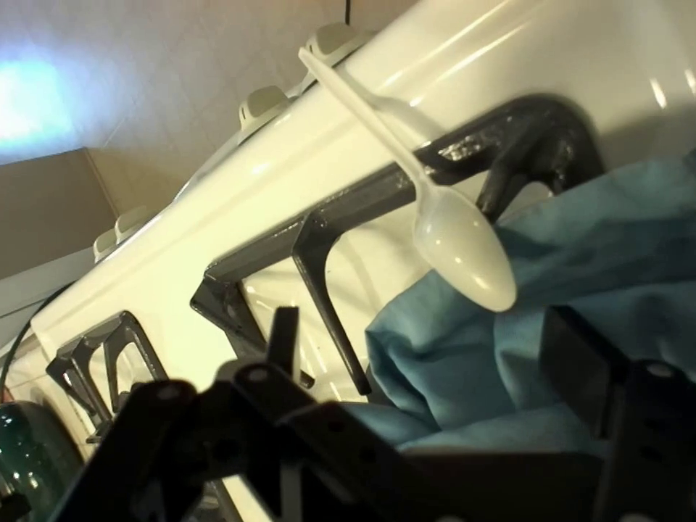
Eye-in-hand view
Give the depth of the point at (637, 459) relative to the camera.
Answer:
86 millimetres
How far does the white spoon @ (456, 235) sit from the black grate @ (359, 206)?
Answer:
84 millimetres
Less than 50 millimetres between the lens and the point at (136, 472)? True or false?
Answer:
false
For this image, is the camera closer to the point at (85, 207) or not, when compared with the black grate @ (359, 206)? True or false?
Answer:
false
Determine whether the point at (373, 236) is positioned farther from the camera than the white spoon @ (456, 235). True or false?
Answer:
true
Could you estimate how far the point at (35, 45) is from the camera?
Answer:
2673 millimetres
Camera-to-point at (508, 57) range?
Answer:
187 millimetres
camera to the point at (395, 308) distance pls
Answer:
222 millimetres
